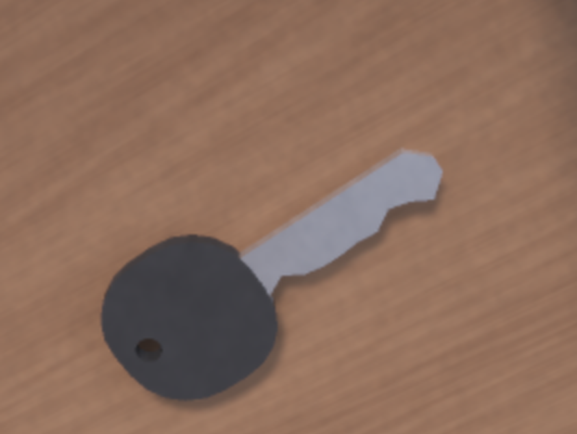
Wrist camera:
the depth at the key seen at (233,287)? 11.9 cm.
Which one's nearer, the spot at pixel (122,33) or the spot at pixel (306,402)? The spot at pixel (122,33).
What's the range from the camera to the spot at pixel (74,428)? 12.8 cm.
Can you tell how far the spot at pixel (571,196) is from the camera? 12.3 cm.
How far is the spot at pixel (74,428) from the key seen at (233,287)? 3.7 cm.
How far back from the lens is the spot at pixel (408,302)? 12.6 cm.
